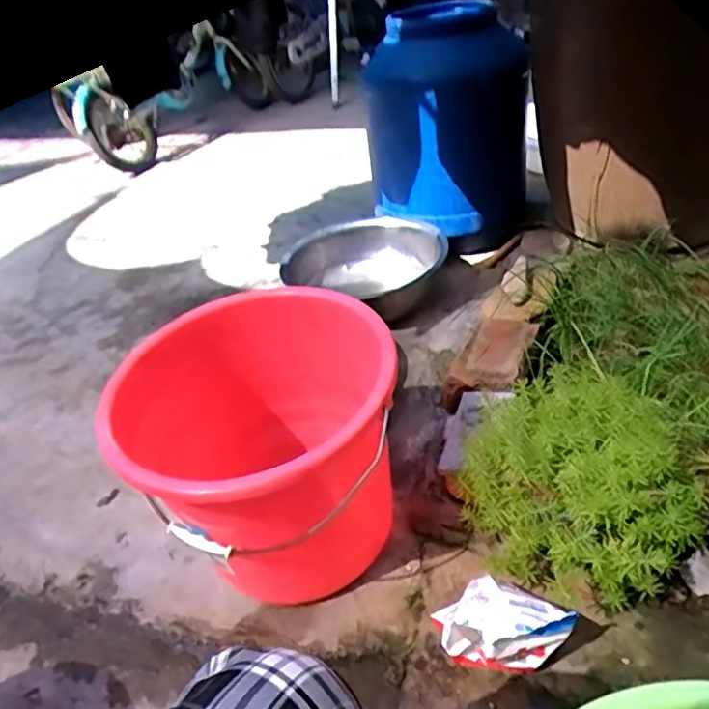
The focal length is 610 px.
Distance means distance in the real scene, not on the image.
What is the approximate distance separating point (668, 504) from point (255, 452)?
598mm

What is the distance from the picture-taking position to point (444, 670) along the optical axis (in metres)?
0.750

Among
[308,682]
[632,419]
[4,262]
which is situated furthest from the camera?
[4,262]

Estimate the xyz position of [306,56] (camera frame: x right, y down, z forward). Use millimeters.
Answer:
(-167, -1042, 2169)

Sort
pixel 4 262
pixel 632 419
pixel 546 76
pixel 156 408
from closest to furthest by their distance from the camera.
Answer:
pixel 632 419 → pixel 156 408 → pixel 546 76 → pixel 4 262

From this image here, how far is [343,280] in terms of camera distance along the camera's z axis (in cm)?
144.1

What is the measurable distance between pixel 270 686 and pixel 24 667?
0.754m

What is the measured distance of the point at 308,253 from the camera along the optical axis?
134.6 cm

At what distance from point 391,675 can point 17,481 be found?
861mm

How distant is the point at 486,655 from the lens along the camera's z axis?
690mm

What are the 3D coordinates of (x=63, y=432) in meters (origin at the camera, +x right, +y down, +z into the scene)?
(-0.610, 0.163, 1.280)

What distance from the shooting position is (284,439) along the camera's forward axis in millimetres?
1011

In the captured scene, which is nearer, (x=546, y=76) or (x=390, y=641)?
(x=390, y=641)

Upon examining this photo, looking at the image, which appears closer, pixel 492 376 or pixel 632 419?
pixel 632 419

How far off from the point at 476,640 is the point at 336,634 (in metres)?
0.214

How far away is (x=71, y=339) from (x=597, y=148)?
1.334 m

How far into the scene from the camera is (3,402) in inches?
58.00

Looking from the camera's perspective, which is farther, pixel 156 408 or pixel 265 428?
pixel 265 428

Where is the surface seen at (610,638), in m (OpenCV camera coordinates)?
(0.319, 0.354, 0.754)

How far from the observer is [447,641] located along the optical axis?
70.4 cm

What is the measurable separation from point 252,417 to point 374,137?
0.738 meters

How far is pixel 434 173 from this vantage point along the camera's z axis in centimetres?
136.5

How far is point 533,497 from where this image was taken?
71.9 centimetres
